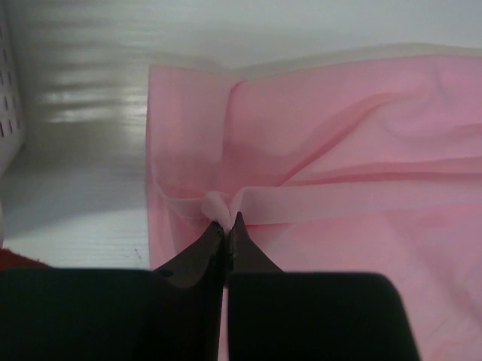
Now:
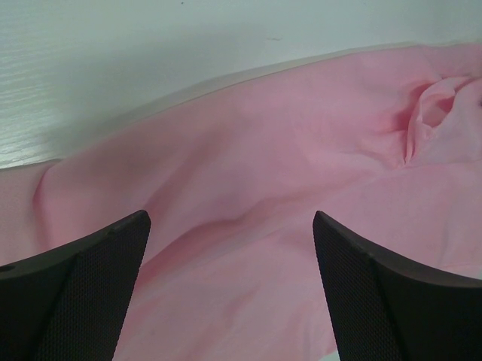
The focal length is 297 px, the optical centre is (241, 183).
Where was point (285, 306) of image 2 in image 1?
hidden
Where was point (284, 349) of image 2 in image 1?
out of view
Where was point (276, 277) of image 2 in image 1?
hidden
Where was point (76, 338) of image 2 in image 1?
on the gripper
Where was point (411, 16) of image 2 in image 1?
out of view
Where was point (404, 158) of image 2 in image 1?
out of view
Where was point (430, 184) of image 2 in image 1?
out of view
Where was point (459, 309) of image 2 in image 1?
on the gripper
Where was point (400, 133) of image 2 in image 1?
out of view
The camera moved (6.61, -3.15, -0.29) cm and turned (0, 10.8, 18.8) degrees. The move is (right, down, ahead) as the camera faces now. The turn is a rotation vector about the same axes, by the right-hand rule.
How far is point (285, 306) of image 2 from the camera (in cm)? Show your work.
In image 1: hidden, so can't triangulate
Depth ≈ 29.1 cm
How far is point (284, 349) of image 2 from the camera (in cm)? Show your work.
In image 1: out of view, so can't triangulate
Depth ≈ 30.2 cm
